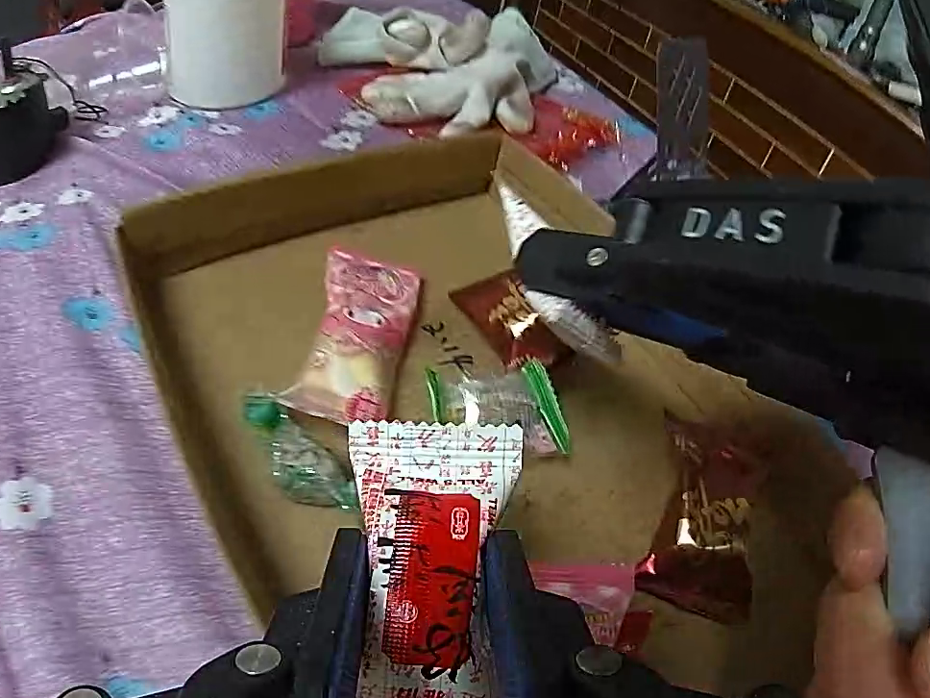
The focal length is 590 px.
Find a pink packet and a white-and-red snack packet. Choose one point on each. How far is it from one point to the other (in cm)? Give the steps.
Pink packet: pixel (358, 334), depth ~ 21.3 cm
White-and-red snack packet: pixel (431, 469), depth ~ 12.2 cm
Gap across the image ~ 4.5 cm
Depth gap = 21.3 - 12.2 = 9.1 cm
Total distance = sqrt(gap across the image**2 + depth gap**2) = sqrt(4.5**2 + 9.1**2) = 10.2 cm
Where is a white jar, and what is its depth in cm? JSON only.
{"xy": [226, 21], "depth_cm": 29.9}
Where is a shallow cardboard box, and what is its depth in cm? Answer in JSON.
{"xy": [296, 180], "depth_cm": 25.1}
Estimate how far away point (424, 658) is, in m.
0.114
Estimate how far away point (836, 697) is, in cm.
8.2
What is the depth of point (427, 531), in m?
0.117
